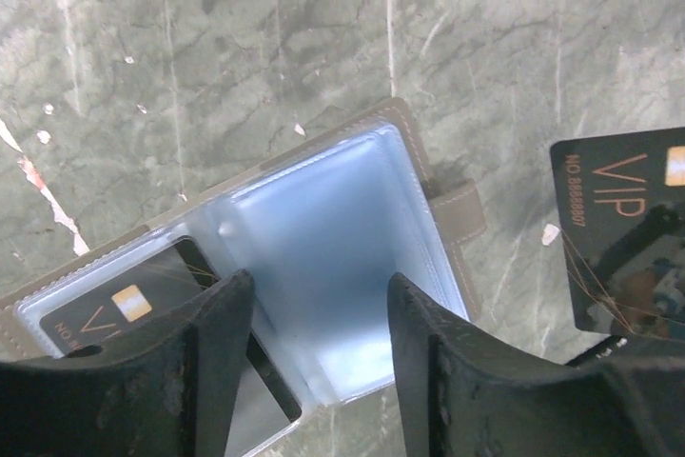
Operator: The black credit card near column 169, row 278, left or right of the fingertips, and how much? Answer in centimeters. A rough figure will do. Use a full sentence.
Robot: The left-right offset of the black credit card near column 169, row 278 with respect to the end effector is 5 centimeters to the left.
